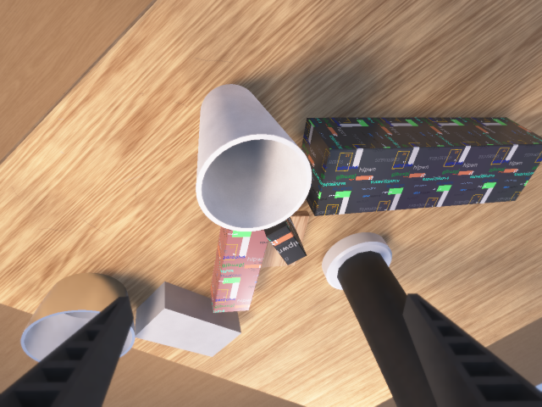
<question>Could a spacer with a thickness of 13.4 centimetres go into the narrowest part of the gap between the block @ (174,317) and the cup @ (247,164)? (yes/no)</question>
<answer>Yes.</answer>
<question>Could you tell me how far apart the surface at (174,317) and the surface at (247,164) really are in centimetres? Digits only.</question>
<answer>21.2</answer>
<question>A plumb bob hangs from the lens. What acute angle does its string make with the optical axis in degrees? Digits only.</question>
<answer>41</answer>
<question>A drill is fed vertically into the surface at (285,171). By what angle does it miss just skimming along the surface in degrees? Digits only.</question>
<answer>6</answer>
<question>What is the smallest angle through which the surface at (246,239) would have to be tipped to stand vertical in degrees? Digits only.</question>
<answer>90</answer>
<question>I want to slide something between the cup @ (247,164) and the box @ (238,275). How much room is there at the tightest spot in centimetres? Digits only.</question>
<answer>7.2</answer>
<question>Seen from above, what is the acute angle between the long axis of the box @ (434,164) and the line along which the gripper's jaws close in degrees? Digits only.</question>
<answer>6</answer>
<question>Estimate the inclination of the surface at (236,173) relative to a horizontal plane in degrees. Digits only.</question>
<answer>84</answer>
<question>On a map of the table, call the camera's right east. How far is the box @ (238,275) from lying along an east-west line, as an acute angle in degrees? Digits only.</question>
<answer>78</answer>
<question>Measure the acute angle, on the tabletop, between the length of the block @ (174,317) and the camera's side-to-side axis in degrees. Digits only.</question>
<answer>45</answer>
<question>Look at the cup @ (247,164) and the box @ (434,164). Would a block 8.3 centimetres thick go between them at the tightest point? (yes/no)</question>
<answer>No.</answer>
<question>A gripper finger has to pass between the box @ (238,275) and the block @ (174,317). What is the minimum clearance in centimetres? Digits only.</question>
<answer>1.5</answer>
